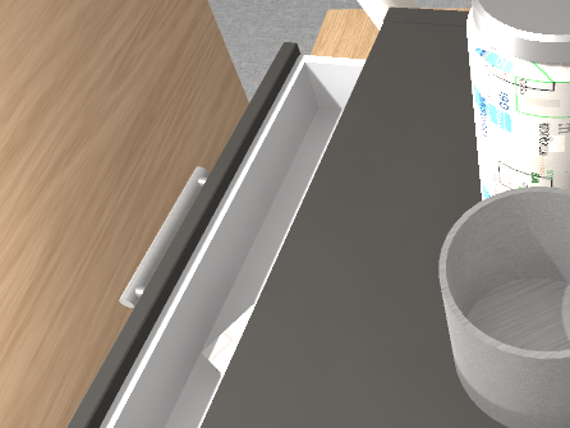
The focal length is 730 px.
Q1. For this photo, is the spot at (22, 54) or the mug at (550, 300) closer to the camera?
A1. I'd say the mug at (550, 300).

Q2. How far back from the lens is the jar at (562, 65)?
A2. The depth is 28.3 cm.

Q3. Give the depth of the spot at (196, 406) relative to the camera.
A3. Close to 48.4 cm.

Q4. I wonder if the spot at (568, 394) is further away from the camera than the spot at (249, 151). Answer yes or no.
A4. no

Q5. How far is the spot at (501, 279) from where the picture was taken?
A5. Looks like 37.6 cm.

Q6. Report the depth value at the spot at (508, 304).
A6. The camera is 37.3 cm from the spot at (508, 304).

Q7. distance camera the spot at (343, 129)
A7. It's about 48.6 cm away.

